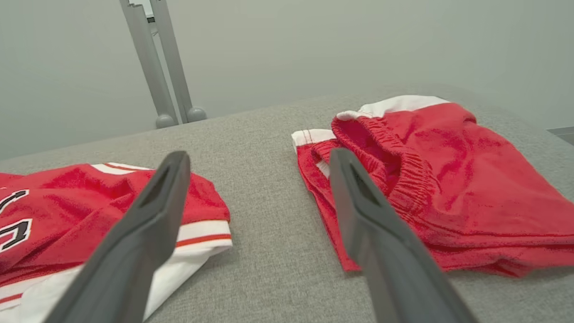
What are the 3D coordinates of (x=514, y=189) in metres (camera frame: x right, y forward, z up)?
(0.145, 0.243, -0.018)

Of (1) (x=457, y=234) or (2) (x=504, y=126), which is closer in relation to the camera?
(1) (x=457, y=234)

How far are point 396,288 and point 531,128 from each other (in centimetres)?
38.4

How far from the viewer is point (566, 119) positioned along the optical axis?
2.881ft

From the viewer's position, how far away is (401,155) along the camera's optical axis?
240mm

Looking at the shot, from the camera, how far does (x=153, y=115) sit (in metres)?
0.716

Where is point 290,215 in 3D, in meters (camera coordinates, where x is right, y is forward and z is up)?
(0.002, 0.273, -0.041)

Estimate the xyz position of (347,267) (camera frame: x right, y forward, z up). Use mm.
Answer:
(36, 224, -64)

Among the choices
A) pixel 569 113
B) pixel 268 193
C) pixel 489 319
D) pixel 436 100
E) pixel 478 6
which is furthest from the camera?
pixel 569 113

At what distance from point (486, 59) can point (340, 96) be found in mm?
476

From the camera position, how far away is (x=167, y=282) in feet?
0.707

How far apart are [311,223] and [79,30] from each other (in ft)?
1.928

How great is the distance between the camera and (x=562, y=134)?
891mm

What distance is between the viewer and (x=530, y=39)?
0.747m

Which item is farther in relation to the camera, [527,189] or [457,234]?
[527,189]

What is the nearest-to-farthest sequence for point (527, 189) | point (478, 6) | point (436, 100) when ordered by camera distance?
point (527, 189) < point (436, 100) < point (478, 6)

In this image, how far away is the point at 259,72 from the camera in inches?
28.33

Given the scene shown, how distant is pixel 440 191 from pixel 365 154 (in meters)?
0.056

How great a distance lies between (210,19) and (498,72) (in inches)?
24.34

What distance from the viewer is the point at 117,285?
65mm

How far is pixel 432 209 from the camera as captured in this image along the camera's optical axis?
0.718 feet

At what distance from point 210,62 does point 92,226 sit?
1.716 ft

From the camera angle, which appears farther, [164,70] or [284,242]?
[164,70]
